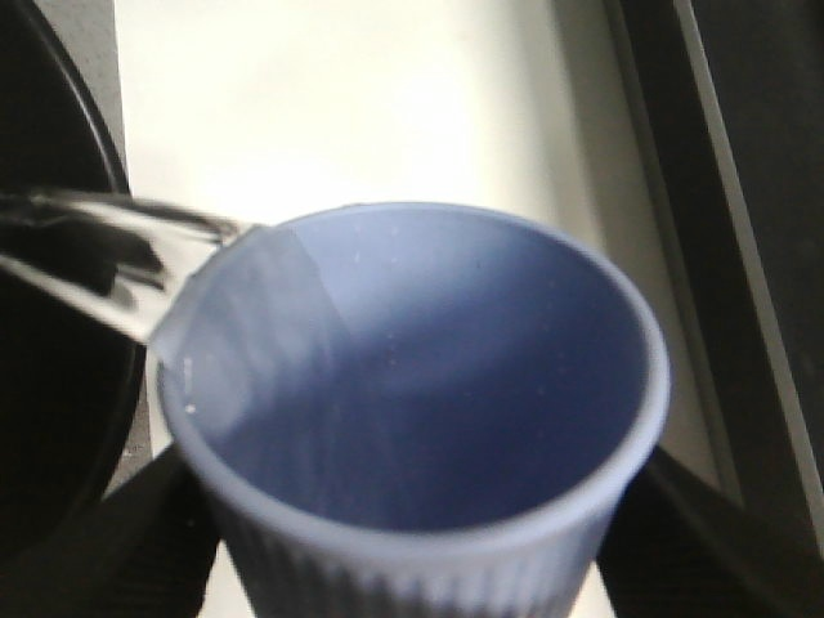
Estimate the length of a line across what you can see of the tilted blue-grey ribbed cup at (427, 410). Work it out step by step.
Physical size ≈ 7.2 cm
Endpoints: (162, 410), (667, 410)
Size in the image = 667 - 162 = 505 px
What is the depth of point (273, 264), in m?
0.120
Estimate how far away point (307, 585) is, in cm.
7.8
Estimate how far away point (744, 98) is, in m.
0.284
